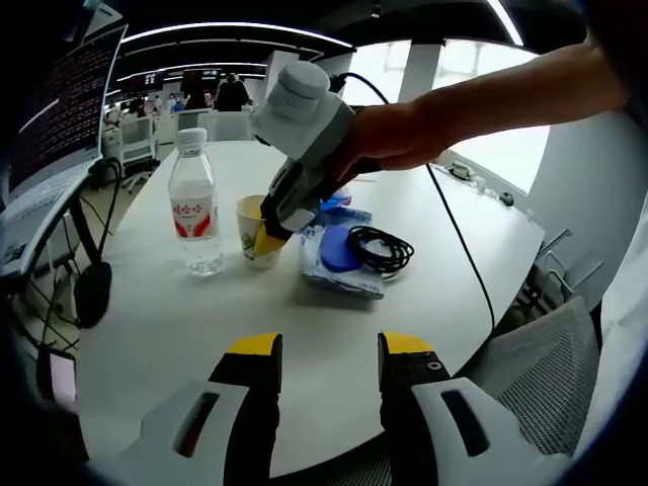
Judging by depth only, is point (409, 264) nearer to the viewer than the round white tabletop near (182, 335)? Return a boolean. false
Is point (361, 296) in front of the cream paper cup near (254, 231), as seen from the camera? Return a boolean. false
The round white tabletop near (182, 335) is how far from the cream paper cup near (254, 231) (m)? 0.143 meters
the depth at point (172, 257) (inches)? 9.8 inches
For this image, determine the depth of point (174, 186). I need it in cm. 16.5 centimeters
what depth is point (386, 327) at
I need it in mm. 236 millimeters
